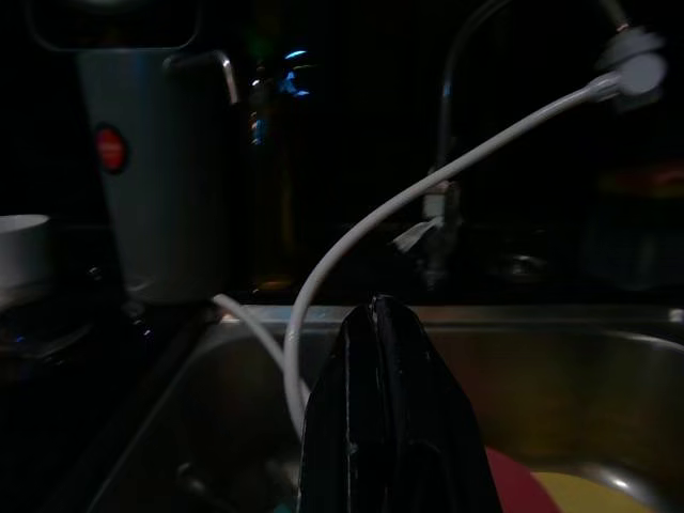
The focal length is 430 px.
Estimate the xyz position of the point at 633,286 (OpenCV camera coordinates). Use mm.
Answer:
(323, 41, 478)

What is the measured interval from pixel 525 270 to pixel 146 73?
17.40 inches

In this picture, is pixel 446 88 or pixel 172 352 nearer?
pixel 172 352

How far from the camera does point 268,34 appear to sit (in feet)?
1.436

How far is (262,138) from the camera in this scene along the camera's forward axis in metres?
0.443

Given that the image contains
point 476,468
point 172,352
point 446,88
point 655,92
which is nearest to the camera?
point 476,468

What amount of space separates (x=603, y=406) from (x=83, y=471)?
0.479m

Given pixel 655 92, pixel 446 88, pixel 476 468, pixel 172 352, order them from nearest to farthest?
pixel 476 468
pixel 655 92
pixel 172 352
pixel 446 88

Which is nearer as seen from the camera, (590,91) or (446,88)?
(590,91)

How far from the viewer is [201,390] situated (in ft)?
1.326

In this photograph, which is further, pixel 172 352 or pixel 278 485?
pixel 278 485

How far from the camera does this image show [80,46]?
0.384 metres

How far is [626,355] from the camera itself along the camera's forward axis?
1.461 ft

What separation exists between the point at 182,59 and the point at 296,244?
0.723 feet

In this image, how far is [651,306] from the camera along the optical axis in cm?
47.2

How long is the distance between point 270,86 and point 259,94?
0.015 metres

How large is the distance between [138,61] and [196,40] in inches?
2.08

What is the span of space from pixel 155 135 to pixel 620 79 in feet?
1.262

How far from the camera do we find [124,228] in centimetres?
42.6

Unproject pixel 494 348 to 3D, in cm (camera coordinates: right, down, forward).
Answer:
(16.2, 10.5, 45.8)

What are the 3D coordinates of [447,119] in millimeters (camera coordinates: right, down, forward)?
(111, -136, 452)

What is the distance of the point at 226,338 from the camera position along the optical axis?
17.42 inches

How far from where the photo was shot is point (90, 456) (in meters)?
0.260
